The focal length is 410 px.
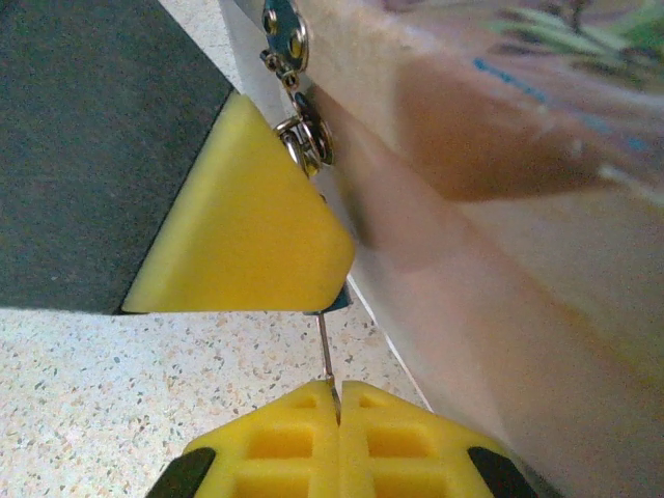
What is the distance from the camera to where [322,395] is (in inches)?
3.28

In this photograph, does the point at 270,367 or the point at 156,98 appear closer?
the point at 156,98

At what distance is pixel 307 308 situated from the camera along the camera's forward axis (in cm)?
7.8

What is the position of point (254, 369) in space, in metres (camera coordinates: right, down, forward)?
(-0.035, 0.052, 0.180)

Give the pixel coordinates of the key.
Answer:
(327, 353)

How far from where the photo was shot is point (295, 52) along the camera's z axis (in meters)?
0.074

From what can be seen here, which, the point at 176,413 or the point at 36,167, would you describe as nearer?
the point at 36,167

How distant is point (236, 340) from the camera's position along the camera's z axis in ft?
0.626

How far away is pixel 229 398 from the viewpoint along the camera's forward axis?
6.93 inches

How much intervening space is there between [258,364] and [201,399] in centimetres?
3.0

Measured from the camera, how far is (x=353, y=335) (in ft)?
0.573

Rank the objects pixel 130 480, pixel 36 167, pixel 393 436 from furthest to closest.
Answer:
1. pixel 130 480
2. pixel 393 436
3. pixel 36 167

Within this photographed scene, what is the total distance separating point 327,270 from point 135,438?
0.155m

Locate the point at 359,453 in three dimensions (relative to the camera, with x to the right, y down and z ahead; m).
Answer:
(0.004, 0.031, 0.062)

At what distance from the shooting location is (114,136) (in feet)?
0.176

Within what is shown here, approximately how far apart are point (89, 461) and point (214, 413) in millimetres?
63

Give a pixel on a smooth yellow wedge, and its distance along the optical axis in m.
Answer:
(249,218), 0.062 m

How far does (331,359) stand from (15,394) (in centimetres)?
17.6

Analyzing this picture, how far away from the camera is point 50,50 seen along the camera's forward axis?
0.052 m
